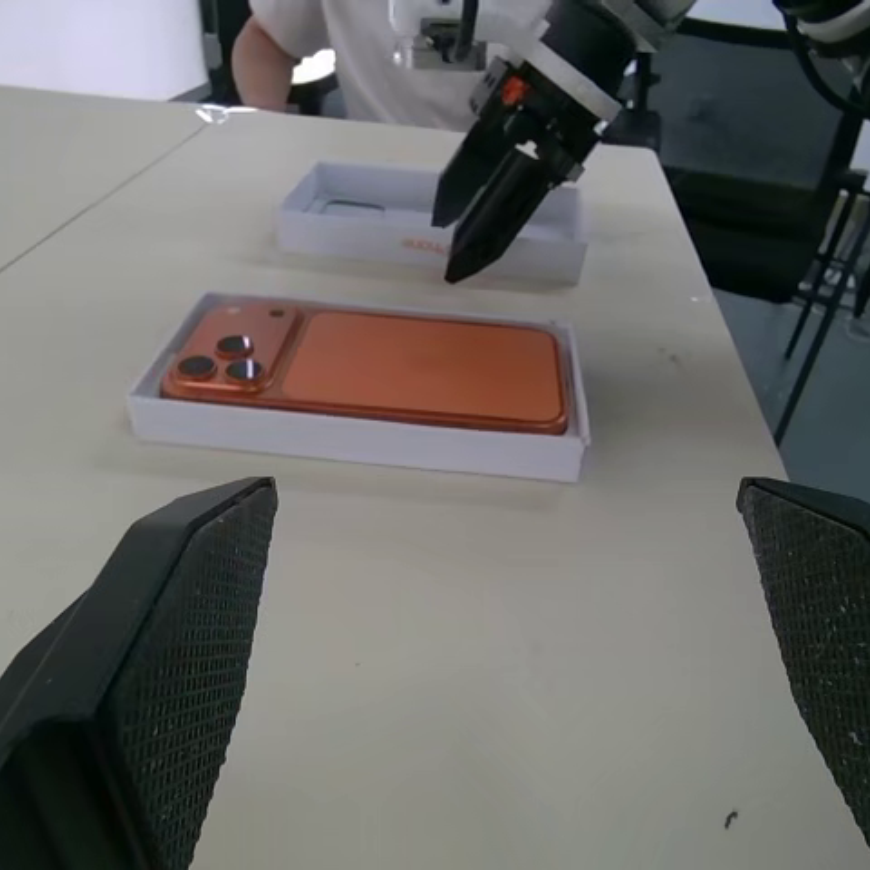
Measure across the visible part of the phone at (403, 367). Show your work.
Physical span ≈ 15.7 cm
Opposite edges: (183, 345), (566, 384)
Span in pixels = √((566 - 183)² + (384 - 345)²) = 385 px
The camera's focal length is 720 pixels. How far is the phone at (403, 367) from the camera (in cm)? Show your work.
Depth = focal length × physical span / span in pixels = 720 × 15.7 / 385 = 29.4 cm
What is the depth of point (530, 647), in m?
0.209
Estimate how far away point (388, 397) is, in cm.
27.5
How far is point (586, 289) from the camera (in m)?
0.411
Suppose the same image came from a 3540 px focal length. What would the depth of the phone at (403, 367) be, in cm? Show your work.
Depth = focal length × physical span / span in pixels = 3540 × 15.7 / 385 = 144.4 cm
